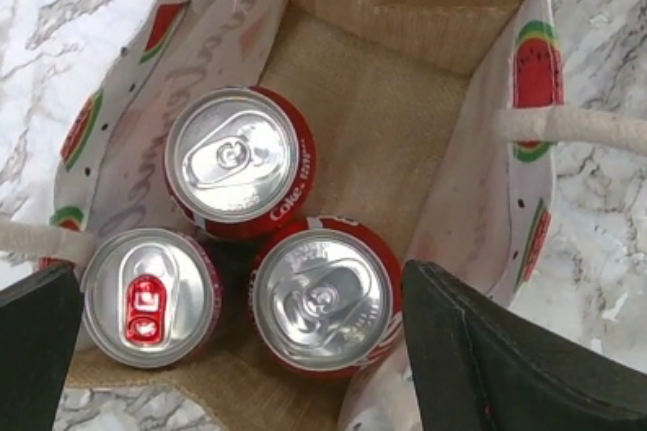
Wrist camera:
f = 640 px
Give me the width of the red cola can at <240, 146>, please. I need it in m.
0.061 meters wide.
depth from camera for the bag at <424, 82>
I need it in m.
Approximately 0.357 meters.
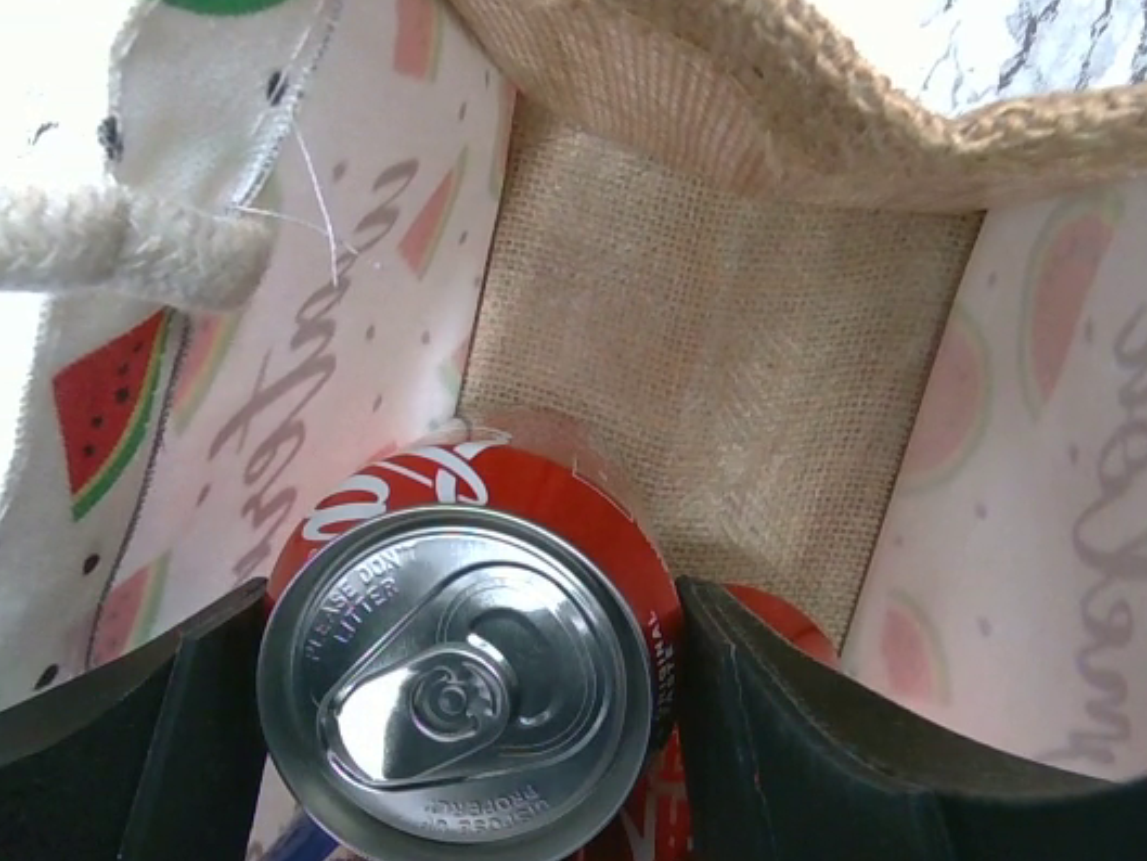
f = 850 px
depth from camera for the canvas bag at <736, 267>
I need it in m.
Approximately 0.209 meters.
